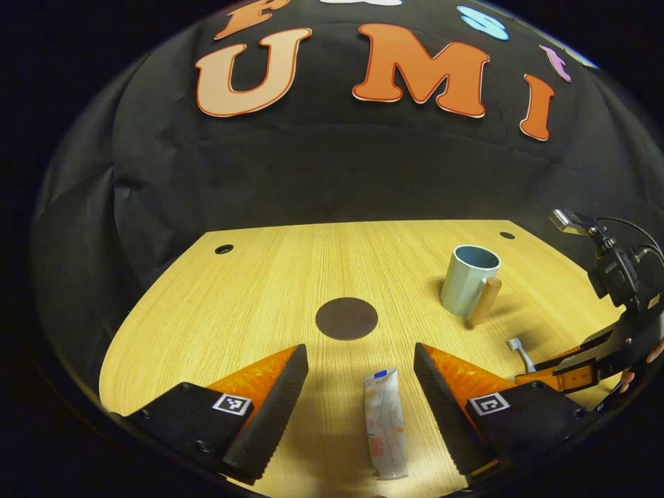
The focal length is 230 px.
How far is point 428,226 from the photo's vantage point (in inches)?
21.74

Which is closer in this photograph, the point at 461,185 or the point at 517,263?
the point at 517,263

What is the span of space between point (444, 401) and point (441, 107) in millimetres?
615

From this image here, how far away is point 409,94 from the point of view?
1.234 feet

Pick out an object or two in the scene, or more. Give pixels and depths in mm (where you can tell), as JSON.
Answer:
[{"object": "dark round coaster", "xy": [347, 317], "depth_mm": 280}, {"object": "cup", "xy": [469, 281], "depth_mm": 232}, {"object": "white toothpaste tube", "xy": [385, 422]}]

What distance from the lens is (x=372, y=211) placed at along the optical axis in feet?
2.008

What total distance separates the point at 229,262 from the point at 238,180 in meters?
0.264

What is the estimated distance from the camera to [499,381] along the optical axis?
0.223 feet

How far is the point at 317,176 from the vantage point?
21.23 inches

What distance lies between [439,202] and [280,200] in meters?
0.455

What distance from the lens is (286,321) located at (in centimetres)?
28.4

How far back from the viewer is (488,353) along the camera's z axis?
0.190m

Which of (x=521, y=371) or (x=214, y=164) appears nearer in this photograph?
(x=521, y=371)

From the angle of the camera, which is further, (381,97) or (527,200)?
(527,200)

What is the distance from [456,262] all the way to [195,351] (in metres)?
0.378

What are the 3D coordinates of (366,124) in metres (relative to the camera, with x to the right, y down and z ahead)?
(0.072, -0.335, 0.441)

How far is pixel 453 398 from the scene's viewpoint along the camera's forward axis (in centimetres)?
6.8

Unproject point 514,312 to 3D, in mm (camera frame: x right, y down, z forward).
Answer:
(273, 110, 236)
